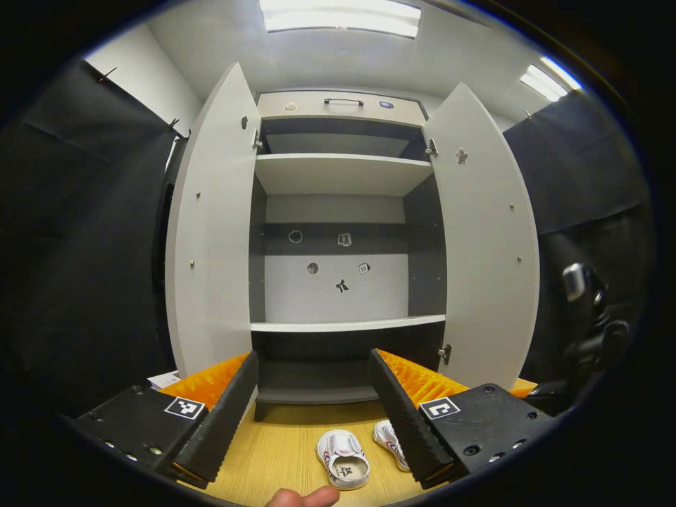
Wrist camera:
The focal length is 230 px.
camera depth of the spot at pixel (357,355) = 65.7 cm
more distant of the spot at pixel (206,265) / the spot at pixel (156,293) = The spot at pixel (156,293)
the spot at pixel (139,238)/the spot at pixel (482,182) closer to camera = The spot at pixel (482,182)
